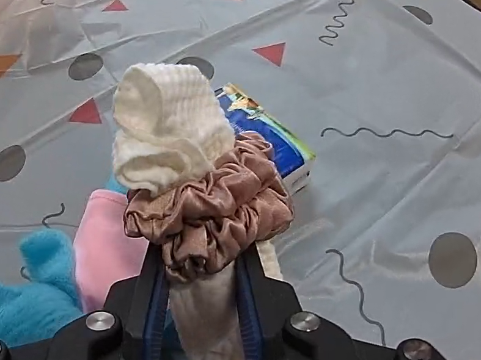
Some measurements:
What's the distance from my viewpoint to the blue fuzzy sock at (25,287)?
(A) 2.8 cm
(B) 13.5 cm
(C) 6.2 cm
B
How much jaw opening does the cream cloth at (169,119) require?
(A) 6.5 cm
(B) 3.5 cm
B
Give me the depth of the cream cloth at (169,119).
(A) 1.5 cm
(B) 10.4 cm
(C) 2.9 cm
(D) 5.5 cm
B
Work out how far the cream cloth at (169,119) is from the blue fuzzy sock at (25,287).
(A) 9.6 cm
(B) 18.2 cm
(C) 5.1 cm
A
